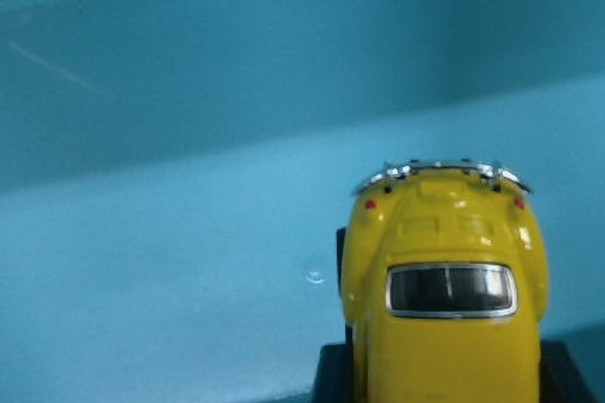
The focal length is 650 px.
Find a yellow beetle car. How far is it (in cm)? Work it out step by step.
Pixel: (442, 271)
Edges: (347, 322), (538, 322)
Span in the image = 538 - 347 = 191 px
Physical span: about 4.3 cm
Depth = focal length * physical span / span in the image = 650 * 4.3 / 191 = 14.6 cm
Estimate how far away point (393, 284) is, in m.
0.137
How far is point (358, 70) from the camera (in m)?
0.221
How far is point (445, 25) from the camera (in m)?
0.220
